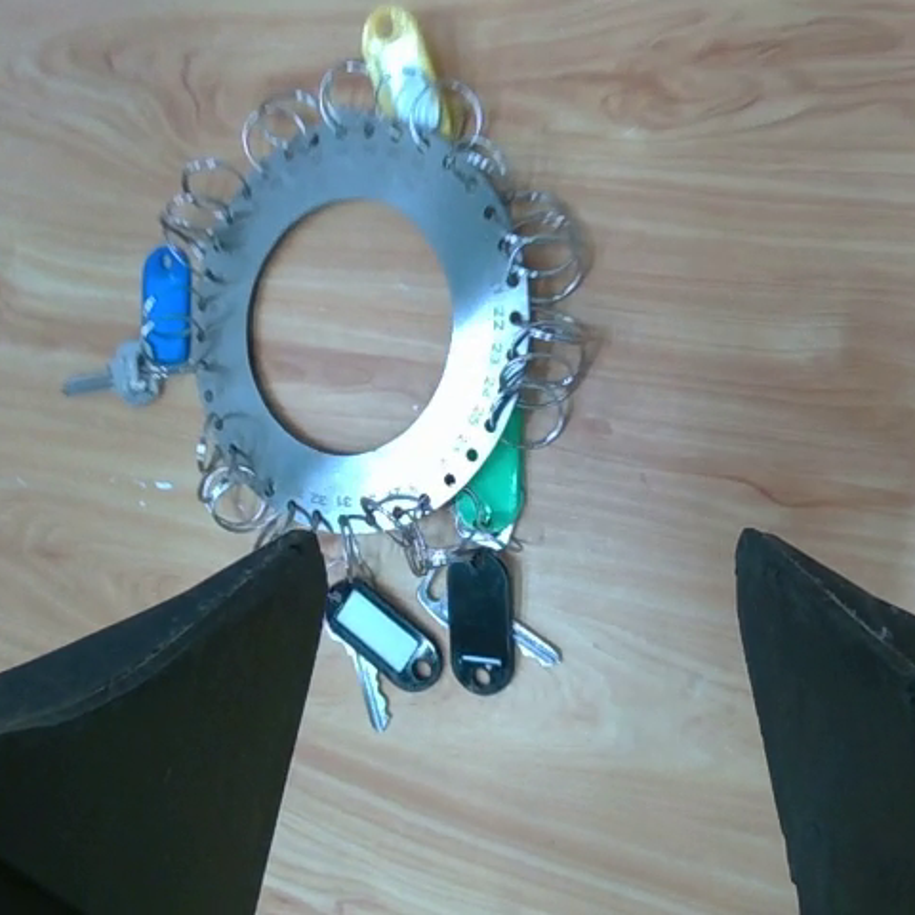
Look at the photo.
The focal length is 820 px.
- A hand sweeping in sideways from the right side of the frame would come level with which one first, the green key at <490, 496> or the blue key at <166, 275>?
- The green key
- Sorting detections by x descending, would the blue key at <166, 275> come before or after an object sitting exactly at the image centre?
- After
